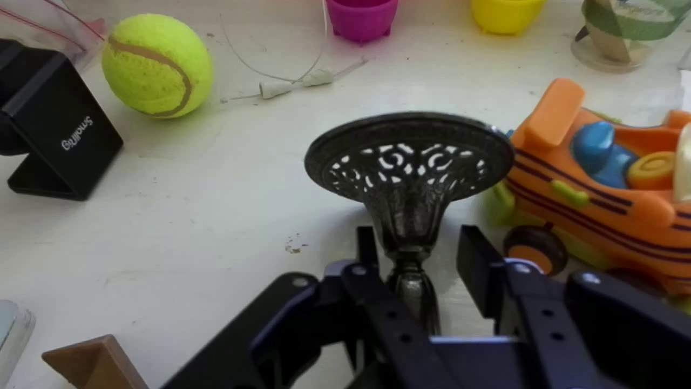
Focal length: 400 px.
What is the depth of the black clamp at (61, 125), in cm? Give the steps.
Physical span ~ 8.2 cm
Endpoints: (61, 53), (61, 198)
Span in pixels = 198 - 53 = 145 px
Depth = focal length * physical span / span in pixels = 400 * 8.2 / 145 = 22.6 cm
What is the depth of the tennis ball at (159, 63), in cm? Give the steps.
Physical span ~ 6.2 cm
Endpoints: (136, 110), (180, 21)
Span in pixels = sqrt((180 - 136)**2 + (110 - 21)**2) = 99 px
Depth = focal length * physical span / span in pixels = 400 * 6.2 / 99 = 25.1 cm
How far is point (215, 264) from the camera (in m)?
0.21
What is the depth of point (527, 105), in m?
0.28
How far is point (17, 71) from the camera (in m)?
0.20
